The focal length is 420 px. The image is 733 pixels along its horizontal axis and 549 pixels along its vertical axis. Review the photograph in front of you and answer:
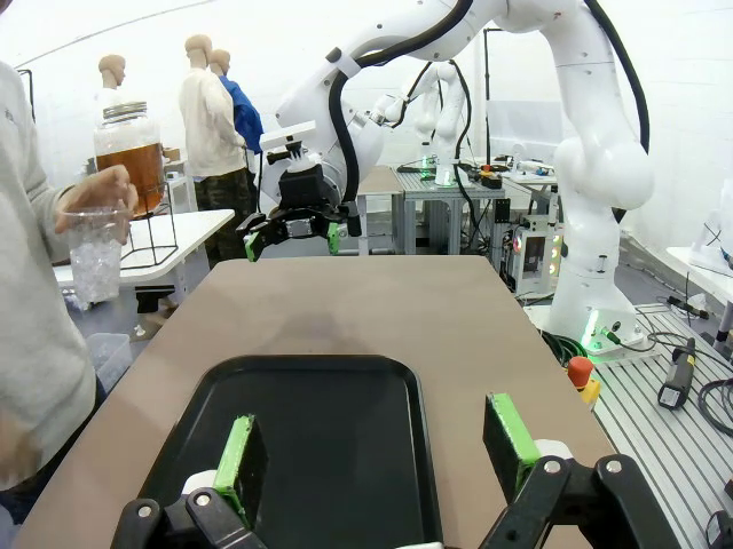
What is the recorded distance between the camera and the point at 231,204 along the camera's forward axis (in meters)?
2.171

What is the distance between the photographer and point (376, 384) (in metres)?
0.484

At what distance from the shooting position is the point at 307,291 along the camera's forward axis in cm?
73.6

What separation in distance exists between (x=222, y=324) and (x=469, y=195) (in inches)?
69.78

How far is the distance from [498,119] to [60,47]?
426.7 cm

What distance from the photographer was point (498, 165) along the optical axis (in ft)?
8.160

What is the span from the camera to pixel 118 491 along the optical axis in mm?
320

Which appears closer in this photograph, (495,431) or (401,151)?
(495,431)

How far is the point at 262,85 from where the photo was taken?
330.6 cm

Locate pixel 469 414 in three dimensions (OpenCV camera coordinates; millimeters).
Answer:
(111, 145, 433)

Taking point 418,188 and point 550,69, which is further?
point 550,69

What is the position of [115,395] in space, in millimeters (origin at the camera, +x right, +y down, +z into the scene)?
(-330, 147, 458)

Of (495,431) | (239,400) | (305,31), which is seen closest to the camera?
(495,431)

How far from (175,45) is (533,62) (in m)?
3.271

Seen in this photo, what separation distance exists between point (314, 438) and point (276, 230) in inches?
9.82

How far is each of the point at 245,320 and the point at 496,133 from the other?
2163mm

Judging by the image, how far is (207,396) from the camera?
0.462m

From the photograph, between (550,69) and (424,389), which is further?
(550,69)

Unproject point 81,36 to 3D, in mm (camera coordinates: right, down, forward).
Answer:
(-2874, -2478, 2899)

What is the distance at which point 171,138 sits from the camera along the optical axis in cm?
344.7

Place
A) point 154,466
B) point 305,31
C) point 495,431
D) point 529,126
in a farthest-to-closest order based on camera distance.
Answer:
point 305,31 > point 529,126 > point 154,466 > point 495,431

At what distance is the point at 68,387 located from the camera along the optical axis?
0.437m

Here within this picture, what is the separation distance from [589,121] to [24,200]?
2.650ft
